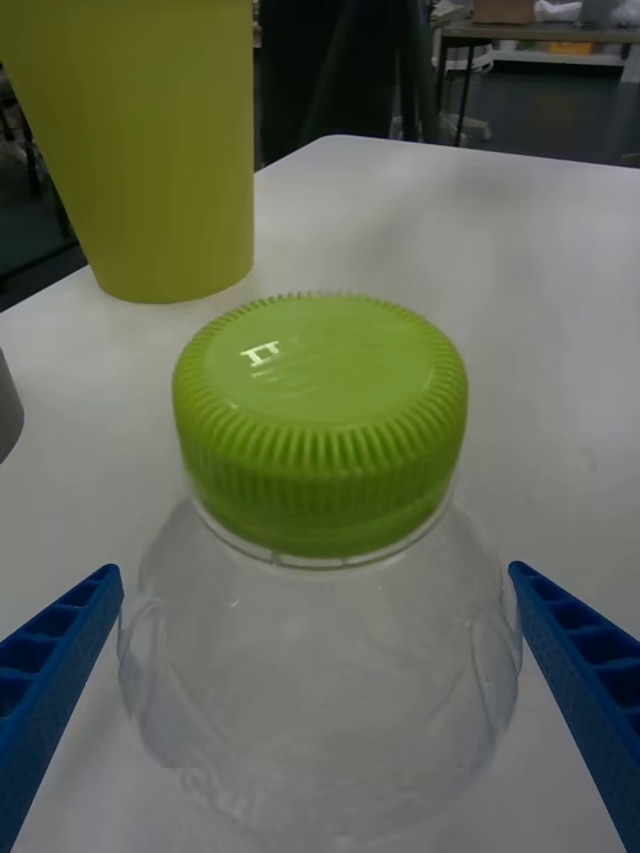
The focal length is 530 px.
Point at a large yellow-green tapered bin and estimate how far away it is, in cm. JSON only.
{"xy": [150, 137], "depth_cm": 37.6}
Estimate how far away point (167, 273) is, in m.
0.457
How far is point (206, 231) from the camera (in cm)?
44.6
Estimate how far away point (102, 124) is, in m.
0.365
